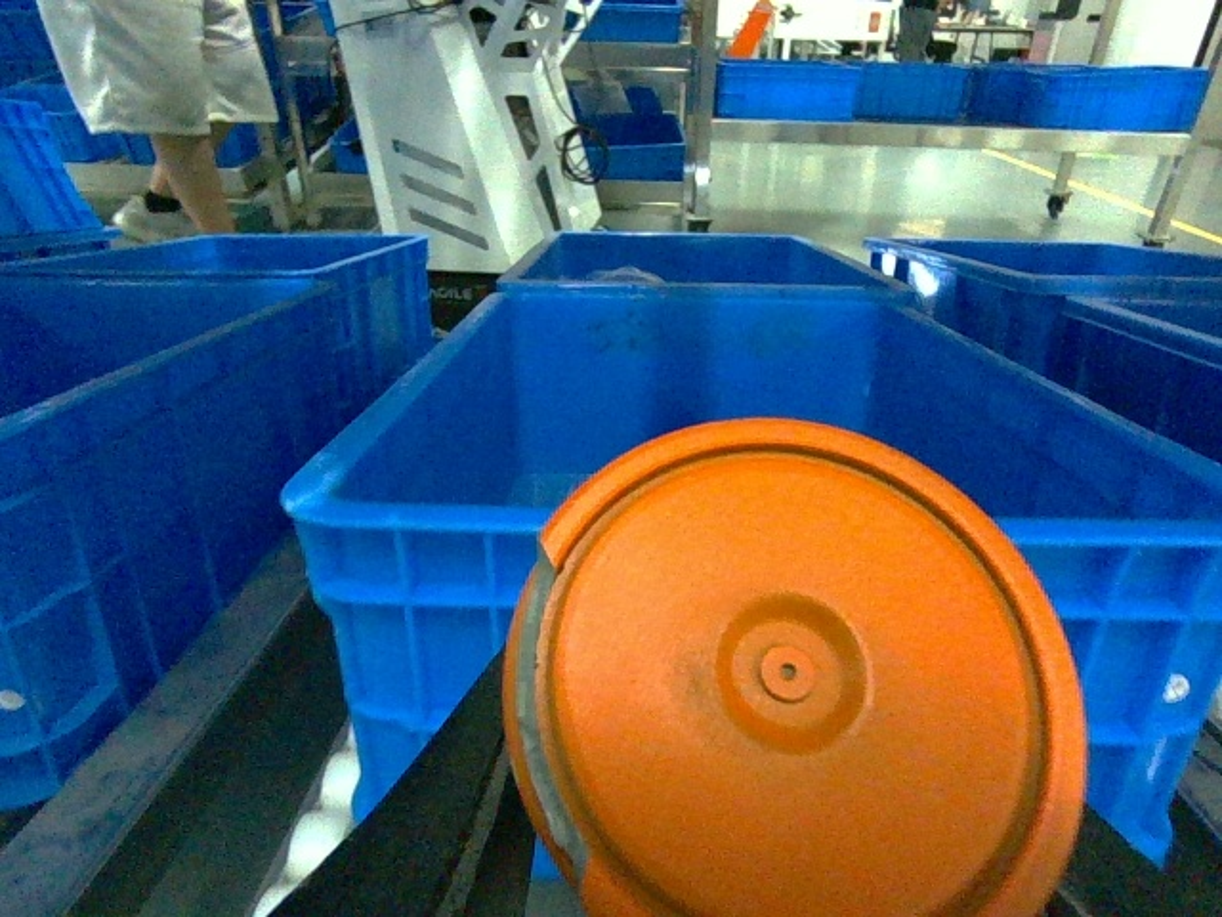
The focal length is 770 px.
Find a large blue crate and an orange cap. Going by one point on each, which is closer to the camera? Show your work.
Large blue crate: pixel (426, 526), depth ≈ 22.1 cm
Orange cap: pixel (795, 698), depth ≈ 6.2 cm
Depths: 6.2 < 22.1
Answer: orange cap
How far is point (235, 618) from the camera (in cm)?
42.5
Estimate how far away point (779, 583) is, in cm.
6.3
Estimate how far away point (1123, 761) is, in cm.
26.5
